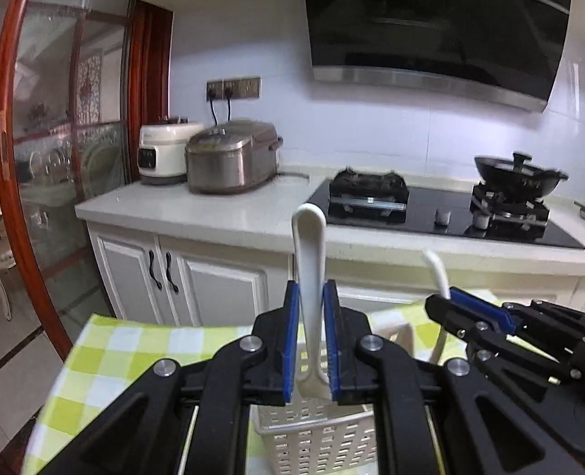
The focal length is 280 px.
- camera to pixel column 323, row 168 longer than camera to pixel column 266, row 177? Answer yes or no.
= Yes.
- camera to pixel column 164, row 151 longer than camera to pixel column 182, row 44? Answer yes or no.
= No.
- camera to pixel column 323, row 163 longer than camera to pixel column 430, row 39? Answer yes or no.
= Yes.
- depth from camera for pixel column 151, row 106
Measure in centimetres.
= 112.4
